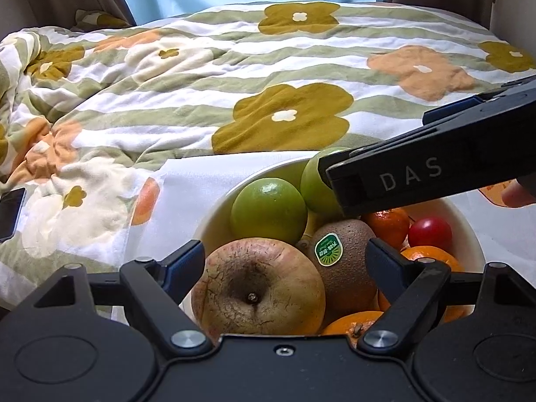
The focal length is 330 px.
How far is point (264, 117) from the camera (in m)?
0.64
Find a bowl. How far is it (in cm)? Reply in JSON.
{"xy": [213, 230], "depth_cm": 21.9}
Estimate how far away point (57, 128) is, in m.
0.69
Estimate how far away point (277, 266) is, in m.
0.16
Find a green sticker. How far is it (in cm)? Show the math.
Pixel: (328, 249)
Edge pixels: (316, 256), (341, 243)
Apparent size = sqrt((341 - 316)^2 + (256 - 243)^2) = 28 px
True size ≈ 1.7 cm
Depth = focal length * true size / apparent size = 330 * 1.7 / 28 = 20.0 cm
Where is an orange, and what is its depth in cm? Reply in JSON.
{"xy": [354, 324], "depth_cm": 15.0}
